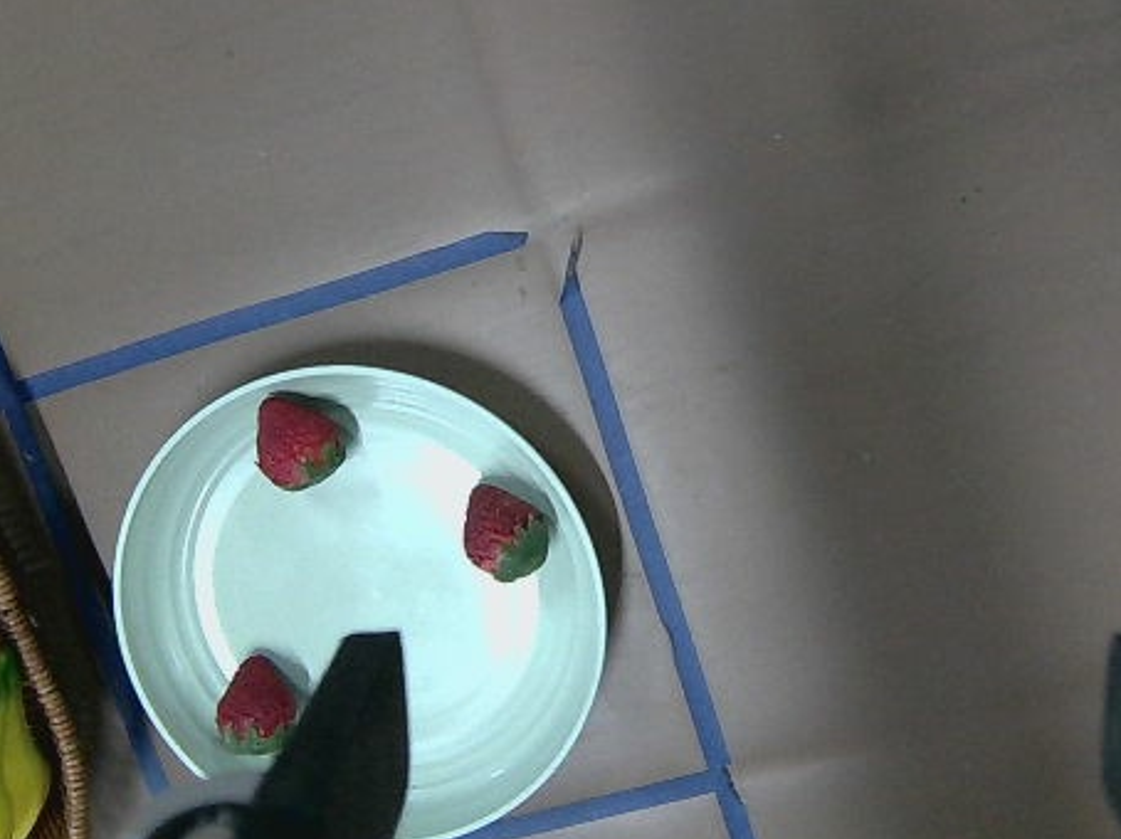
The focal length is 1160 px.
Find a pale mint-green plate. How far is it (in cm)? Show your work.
Position in the image: (230, 563)
Edge pixels: (127, 511), (598, 680)
Span in pixels = sqrt((598 - 127)^2 + (680 - 511)^2) = 500 px
Actual span ≈ 19.4 cm
Distance from the camera = focal length * actual span / span in pixels = 1160 * 19.4 / 500 = 45.0 cm
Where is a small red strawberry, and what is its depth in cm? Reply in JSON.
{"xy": [260, 709], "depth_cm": 45.1}
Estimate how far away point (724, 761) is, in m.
0.47
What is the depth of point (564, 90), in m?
0.43
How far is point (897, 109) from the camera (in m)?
0.42
